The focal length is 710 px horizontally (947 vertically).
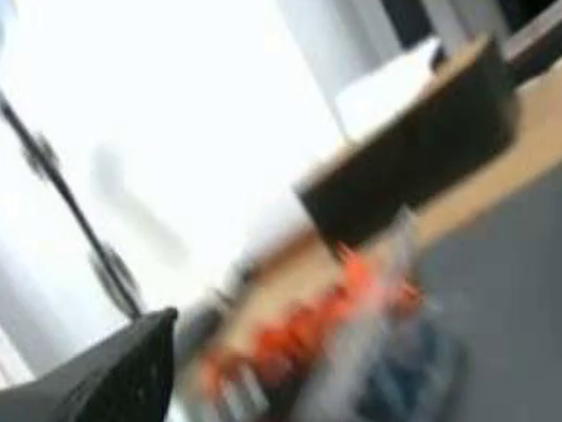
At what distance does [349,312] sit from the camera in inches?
22.50

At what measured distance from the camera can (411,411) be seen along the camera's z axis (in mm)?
440

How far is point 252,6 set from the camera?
0.94 meters

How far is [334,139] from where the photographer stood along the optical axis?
0.95 metres

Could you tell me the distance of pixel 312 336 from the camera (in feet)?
1.96

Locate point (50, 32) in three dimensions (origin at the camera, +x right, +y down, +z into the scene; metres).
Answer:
(-0.309, -0.179, 1.066)

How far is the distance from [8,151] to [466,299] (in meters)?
0.86

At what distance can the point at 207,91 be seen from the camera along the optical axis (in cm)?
100.1

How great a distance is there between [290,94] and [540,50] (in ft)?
1.88

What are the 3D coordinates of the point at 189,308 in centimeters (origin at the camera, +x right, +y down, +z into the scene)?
(-13.7, 11.6, 113.6)

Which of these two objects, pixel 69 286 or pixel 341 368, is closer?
pixel 341 368

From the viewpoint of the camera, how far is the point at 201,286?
3.675 ft

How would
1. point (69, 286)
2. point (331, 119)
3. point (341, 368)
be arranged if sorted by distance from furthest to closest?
point (69, 286), point (331, 119), point (341, 368)

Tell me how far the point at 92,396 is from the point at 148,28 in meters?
0.94

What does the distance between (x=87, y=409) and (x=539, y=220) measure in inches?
19.00

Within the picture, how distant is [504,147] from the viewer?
68.9 cm

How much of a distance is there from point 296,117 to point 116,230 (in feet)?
1.12

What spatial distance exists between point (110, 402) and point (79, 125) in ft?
3.42

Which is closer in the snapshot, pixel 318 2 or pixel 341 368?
pixel 341 368

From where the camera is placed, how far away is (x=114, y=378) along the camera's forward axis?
99 mm

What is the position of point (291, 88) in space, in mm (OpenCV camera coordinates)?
(17, -116, 952)

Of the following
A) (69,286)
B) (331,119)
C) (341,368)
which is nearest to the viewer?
(341,368)
